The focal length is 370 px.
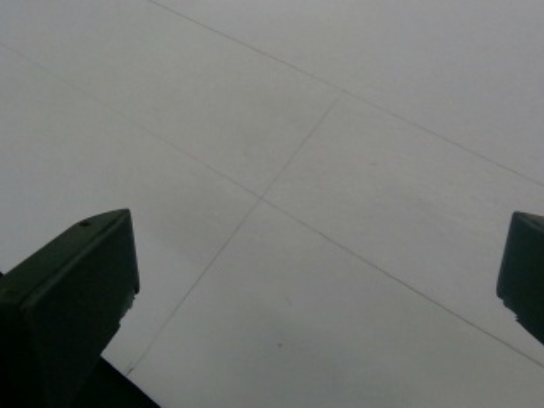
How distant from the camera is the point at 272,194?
20.8 centimetres

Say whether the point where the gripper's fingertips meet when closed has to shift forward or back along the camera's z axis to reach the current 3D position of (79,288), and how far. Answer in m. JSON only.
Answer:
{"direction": "back", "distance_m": 0.044}

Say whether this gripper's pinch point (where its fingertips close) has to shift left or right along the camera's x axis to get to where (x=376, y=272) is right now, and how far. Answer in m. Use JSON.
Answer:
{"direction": "right", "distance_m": 0.042}

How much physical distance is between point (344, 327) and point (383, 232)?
0.178 ft

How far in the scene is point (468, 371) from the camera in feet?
0.543

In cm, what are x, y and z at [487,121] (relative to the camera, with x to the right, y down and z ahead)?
(13.3, -5.1, 22.3)

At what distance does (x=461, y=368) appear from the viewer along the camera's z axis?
0.545 ft

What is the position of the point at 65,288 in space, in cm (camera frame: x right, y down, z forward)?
(-3.5, 1.4, 6.4)

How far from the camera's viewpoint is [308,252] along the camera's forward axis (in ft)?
0.634

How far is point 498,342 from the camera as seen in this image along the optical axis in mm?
170

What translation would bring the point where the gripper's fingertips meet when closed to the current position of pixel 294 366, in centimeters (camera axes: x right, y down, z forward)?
(-0.1, 6.9, 5.8)

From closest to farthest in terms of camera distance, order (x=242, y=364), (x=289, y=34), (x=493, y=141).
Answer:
1. (x=242, y=364)
2. (x=493, y=141)
3. (x=289, y=34)

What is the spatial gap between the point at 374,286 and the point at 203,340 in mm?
88

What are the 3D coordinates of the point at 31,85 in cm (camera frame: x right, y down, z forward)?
(-16.1, -7.9, 25.1)

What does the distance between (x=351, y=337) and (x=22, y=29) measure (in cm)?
30.9

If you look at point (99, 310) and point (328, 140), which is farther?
point (328, 140)

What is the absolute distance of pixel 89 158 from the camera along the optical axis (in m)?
0.224

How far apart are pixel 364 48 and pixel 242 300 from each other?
18.7 cm

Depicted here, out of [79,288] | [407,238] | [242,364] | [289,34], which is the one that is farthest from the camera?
[289,34]

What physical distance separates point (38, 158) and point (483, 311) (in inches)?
10.29

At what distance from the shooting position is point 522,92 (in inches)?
9.13

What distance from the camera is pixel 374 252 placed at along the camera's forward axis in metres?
0.192

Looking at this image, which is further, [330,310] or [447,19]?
[447,19]

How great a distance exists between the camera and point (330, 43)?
10.10 inches

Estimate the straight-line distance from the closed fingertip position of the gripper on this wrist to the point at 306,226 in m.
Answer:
0.088

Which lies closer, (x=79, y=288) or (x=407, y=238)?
(x=79, y=288)

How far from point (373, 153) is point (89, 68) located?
199 mm
